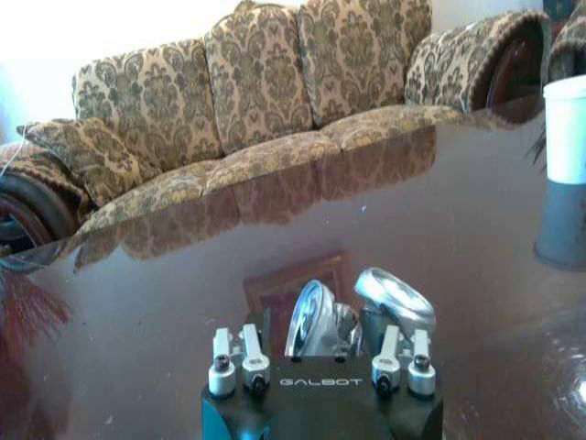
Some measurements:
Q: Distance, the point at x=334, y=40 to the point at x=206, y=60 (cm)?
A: 70.6 cm
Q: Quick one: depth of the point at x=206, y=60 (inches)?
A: 64.3 in
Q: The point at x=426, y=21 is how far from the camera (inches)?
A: 64.0 in
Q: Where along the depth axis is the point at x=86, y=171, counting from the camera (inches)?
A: 48.8 in
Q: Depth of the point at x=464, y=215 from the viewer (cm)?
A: 37.3 cm
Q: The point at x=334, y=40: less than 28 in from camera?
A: no
